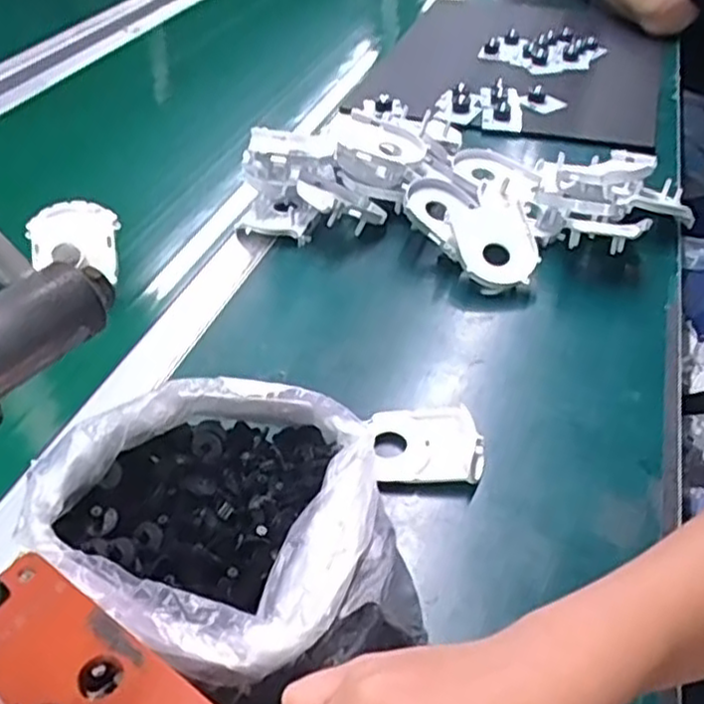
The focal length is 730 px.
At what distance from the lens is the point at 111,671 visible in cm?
30.2

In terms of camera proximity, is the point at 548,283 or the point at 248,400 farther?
the point at 548,283

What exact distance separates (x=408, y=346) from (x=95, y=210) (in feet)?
0.90

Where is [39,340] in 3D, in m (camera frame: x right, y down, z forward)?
(-0.095, -0.003, 0.222)

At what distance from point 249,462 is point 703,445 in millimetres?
548

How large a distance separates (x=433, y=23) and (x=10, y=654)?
1.02 metres

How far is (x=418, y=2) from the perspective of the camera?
83.71 inches

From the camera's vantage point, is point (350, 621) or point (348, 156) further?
point (348, 156)

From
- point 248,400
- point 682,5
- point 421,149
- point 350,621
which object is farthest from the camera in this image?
point 682,5

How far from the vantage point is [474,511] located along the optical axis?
0.44 meters

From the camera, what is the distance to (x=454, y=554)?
41.7cm

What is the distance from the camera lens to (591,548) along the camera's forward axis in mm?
417

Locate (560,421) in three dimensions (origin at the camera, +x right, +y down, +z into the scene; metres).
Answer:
(0.138, 0.046, 0.487)

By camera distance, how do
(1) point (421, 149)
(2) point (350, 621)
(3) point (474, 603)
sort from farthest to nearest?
(1) point (421, 149) > (3) point (474, 603) > (2) point (350, 621)

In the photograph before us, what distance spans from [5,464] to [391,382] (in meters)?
0.82

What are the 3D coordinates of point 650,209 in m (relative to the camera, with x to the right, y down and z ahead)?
(0.259, -0.124, 0.638)

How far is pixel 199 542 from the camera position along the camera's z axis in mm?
408

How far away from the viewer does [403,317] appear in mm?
585

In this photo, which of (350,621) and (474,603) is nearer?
(350,621)

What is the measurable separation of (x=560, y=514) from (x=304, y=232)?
34.1 centimetres

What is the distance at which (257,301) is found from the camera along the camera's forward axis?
0.59m

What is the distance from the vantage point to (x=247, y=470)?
0.45 meters

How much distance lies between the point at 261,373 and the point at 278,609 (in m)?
0.22
